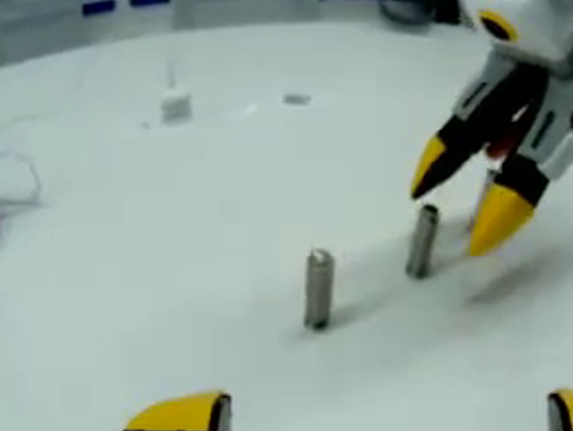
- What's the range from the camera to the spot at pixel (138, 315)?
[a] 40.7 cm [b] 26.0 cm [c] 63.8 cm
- b
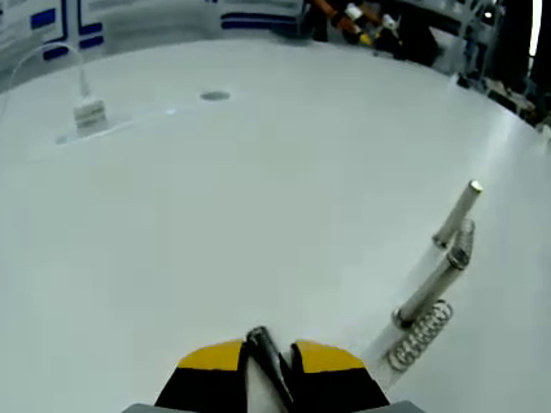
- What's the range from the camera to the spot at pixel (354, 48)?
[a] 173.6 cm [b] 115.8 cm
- b
